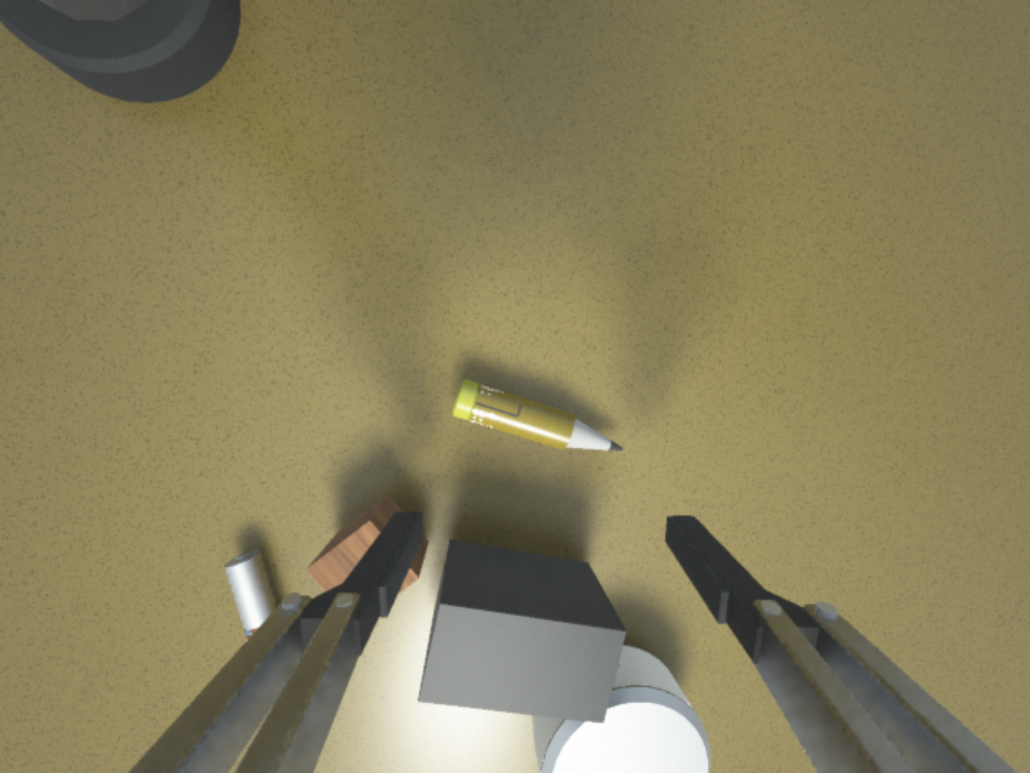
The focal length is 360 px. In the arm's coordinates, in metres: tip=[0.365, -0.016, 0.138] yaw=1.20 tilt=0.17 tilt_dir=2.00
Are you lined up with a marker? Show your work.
Marker: at (527, 418)
Where the gripper would land: (529, 492)
Error right in the image ≈ -0.004 m
Error up in the image ≈ 0.043 m
Image right, in the arm's axes = (cos(yaw), sin(yaw)) = (cos(1.20), sin(1.20)) = (0.362, 0.932)
Image up, in the arm's axes = (-sin(yaw), cos(yaw)) = (-0.932, 0.362)
Move = error right × image right + error up × image up = -0.004 × (0.362, 0.932) + 0.043 × (-0.932, 0.362) = (-0.042, 0.012) m
New position = tip + move = (0.365, -0.016) + (-0.042, 0.012) = (0.323, -0.004) m
Distance to move = √((-0.042)² + 0.012²) = 0.044 m
Lined up (within 0.02 m)? 0.044 ≥ 0.02, so no
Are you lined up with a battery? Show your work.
Battery: at (251, 589)
Where the gripper would land: (529, 492)
Error right in the image ≈ -0.133 m
Error up in the image ≈ -0.036 m
Image right, in the arm's axes = (cos(yaw), sin(yaw)) = (cos(1.20), sin(1.20)) = (0.362, 0.932)
Image up, in the arm's axes = (-sin(yaw), cos(yaw)) = (-0.932, 0.362)
Move = error right × image right + error up × image up = -0.133 × (0.362, 0.932) + (-0.036) × (-0.932, 0.362) = (-0.015, -0.137) m
New position = tip + move = (0.365, -0.016) + (-0.015, -0.137) = (0.350, -0.153) m
Distance to move = √((-0.015)² + (-0.137)²) = 0.138 m
Lined up (within 0.02 m)? 0.138 ≥ 0.02, so no
